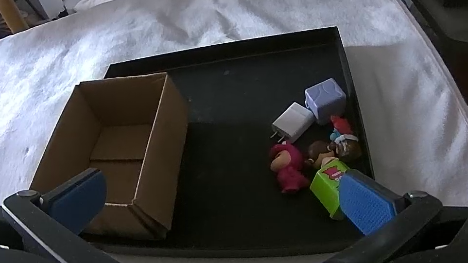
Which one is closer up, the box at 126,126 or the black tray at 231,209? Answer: black tray
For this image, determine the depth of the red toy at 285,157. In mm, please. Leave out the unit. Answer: 385
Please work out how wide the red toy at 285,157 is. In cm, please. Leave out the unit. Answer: 3.4
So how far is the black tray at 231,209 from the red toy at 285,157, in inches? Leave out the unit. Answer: 3.3
